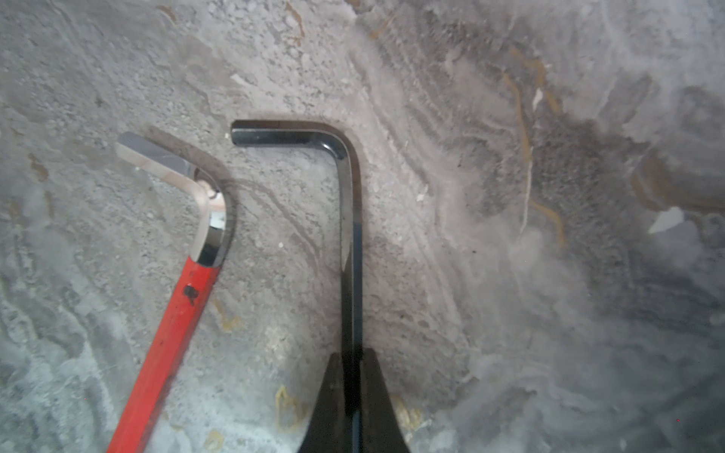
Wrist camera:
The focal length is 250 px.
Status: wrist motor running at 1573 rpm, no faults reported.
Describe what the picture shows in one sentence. A black hex key and a shiny metal hex key with a red sleeve lie on a grey marbled surface, with dark gripper fingers around the black one at the bottom edge.
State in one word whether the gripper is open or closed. Closed
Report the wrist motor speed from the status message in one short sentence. The wrist motor is running at 1573 rpm.
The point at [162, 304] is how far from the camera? roughly 10.3 cm
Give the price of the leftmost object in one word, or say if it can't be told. Unknown
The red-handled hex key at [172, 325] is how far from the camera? roughly 9.3 cm
